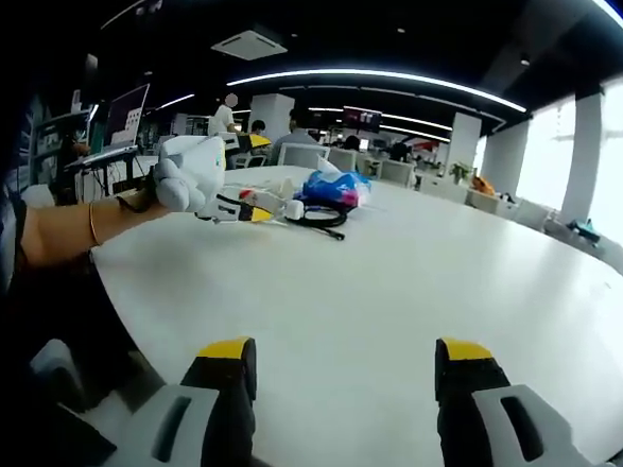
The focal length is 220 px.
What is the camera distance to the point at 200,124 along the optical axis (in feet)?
16.714

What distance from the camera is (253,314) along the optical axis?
0.184 metres

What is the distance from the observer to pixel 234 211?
29.3 centimetres

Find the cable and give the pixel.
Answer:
[318, 221]

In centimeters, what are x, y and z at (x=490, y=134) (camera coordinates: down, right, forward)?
(-288.1, 483.7, 431.9)

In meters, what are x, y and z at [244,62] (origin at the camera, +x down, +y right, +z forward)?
(-3.666, -1.580, 3.658)

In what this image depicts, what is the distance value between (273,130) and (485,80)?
5.011 metres

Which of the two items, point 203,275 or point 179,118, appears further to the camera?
point 179,118

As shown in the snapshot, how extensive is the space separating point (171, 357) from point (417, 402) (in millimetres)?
178

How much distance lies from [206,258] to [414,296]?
0.831 feet

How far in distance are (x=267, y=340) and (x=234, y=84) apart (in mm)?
6426

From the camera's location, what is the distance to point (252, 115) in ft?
17.656

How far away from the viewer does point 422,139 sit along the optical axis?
4.980 metres

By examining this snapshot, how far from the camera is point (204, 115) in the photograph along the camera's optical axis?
5055 mm

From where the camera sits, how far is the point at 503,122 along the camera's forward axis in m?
3.493

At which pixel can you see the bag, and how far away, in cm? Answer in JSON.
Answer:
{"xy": [336, 188], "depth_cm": 46.6}

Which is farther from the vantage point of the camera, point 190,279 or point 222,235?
point 222,235

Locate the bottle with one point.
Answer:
(262,204)

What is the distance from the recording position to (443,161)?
16.071 ft

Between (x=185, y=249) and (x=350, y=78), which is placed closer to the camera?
(x=185, y=249)

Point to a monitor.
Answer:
[125,117]
